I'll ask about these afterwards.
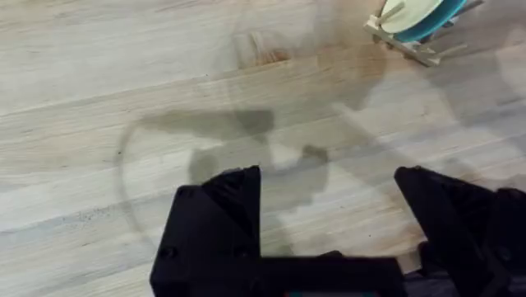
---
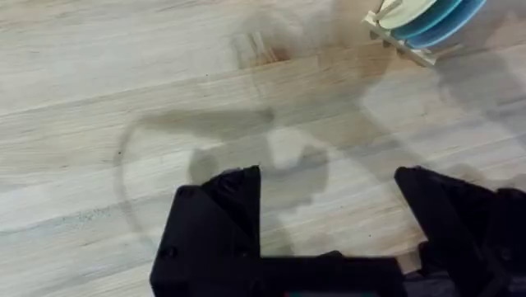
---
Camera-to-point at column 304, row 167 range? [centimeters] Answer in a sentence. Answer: It's roughly 43.6 centimetres from the lens.
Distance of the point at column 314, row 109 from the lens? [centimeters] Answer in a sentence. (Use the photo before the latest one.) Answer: I'd estimate 43.4 centimetres.
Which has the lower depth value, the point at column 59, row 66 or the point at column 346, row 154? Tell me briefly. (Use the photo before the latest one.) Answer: Going with the point at column 59, row 66.
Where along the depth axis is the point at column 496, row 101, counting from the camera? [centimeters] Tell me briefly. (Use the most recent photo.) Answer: Depth: 48.6 centimetres.
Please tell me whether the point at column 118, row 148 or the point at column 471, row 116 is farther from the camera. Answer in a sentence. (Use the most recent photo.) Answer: That's the point at column 471, row 116.
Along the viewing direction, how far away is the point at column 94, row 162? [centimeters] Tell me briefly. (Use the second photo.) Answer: About 38.7 centimetres.
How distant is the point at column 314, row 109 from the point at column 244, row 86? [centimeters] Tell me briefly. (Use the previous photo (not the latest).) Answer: About 10.6 centimetres, straight-line.
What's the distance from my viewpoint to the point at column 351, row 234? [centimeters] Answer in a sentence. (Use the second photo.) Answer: The point at column 351, row 234 sits about 45.5 centimetres away.
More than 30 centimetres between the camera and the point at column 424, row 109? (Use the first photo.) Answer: Yes.
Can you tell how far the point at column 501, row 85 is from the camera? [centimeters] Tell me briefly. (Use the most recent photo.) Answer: About 48.5 centimetres.
